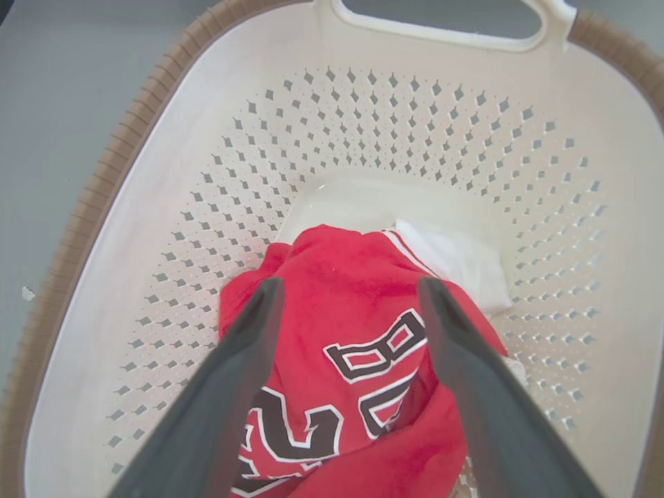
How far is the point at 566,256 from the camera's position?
176mm

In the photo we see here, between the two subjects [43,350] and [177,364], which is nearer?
[43,350]

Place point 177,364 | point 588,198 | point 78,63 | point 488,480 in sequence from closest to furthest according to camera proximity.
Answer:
point 488,480
point 588,198
point 177,364
point 78,63

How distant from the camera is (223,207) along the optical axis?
0.22 meters

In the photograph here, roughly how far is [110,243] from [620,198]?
0.23 meters

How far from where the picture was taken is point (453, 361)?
79mm

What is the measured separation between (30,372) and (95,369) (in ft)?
0.11

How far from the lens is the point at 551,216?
0.18 m

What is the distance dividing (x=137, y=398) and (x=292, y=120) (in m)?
0.18

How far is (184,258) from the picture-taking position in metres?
0.20

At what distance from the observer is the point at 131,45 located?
453mm

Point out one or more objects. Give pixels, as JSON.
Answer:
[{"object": "jersey", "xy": [346, 290]}]

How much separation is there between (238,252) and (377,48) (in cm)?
15.8

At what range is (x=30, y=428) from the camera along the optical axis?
140mm

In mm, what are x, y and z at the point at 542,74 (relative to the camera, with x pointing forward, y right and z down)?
(138, 93, -78)

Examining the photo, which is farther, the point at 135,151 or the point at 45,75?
the point at 45,75

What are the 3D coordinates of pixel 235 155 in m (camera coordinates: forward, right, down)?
(0.209, -0.059, -0.057)

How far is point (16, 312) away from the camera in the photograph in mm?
358
